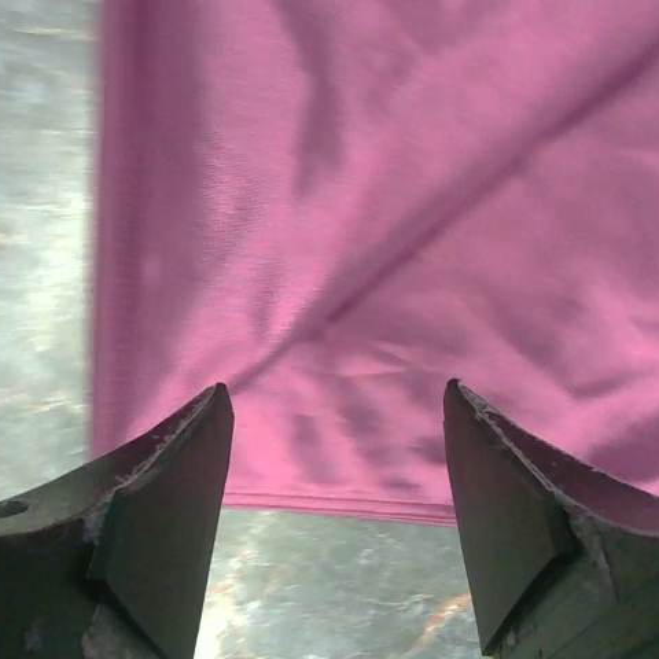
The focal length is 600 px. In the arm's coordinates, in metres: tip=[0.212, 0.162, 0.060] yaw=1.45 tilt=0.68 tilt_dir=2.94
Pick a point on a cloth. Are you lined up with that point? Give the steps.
Cloth: pixel (481, 191)
Going straight down, the gripper lands at: (327, 345)
Offset right in the image ≈ 0.051 m
Offset up in the image ≈ 0.052 m
Image right, in the arm's axes = (cos(yaw), sin(yaw)) = (cos(1.45), sin(1.45)) = (0.121, 0.993)
Image up, in the arm's axes = (-sin(yaw), cos(yaw)) = (-0.993, 0.121)
Move = offset right × image right + offset up × image up = 0.051 × (0.121, 0.993) + 0.052 × (-0.993, 0.121) = (-0.045, 0.057) m
New position = tip + move = (0.212, 0.162) + (-0.045, 0.057) = (0.167, 0.219) m
Distance to move = √((-0.045)² + 0.057²) = 0.073 m
Lined up (within 0.02 m)? 0.073 ≥ 0.02, so no
